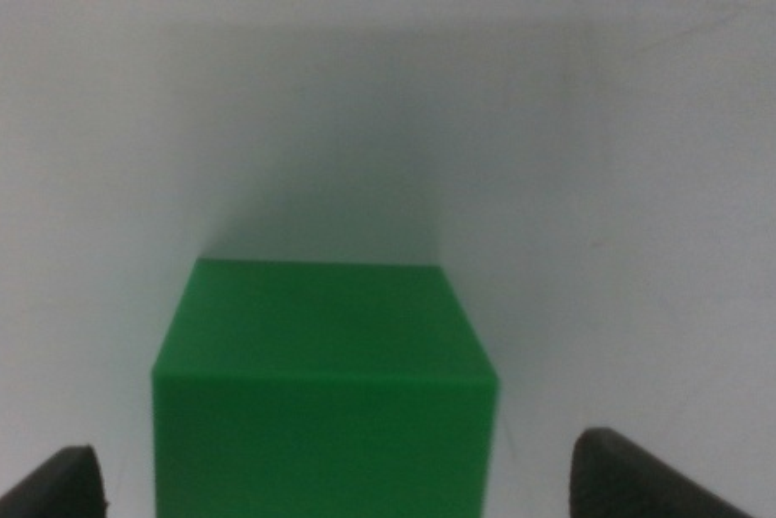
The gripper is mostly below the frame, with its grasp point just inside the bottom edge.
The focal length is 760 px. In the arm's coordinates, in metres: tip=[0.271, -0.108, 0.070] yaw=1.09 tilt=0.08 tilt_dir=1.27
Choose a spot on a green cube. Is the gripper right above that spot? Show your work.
Green cube: at (323, 431)
Spot straight below the gripper: (343, 503)
Error right in the picture ~ -0.003 m
Error up in the picture ~ 0.014 m
Picture right, in the arm's axes = (cos(yaw), sin(yaw)) = (cos(1.09), sin(1.09)) = (0.462, 0.887)
Picture up, in the arm's axes = (-sin(yaw), cos(yaw)) = (-0.887, 0.462)
Move = error right * picture right + error up * picture up = -0.003 * (0.462, 0.887) + 0.014 * (-0.887, 0.462) = (-0.014, 0.004) m
Target = tip + move = (0.271, -0.108) + (-0.014, 0.004) = (0.257, -0.104) m
Length of the move = sqrt((-0.014)**2 + 0.004**2) = 0.015 m
Lined up (within 0.02 m)? 0.015 < 0.02, so yes
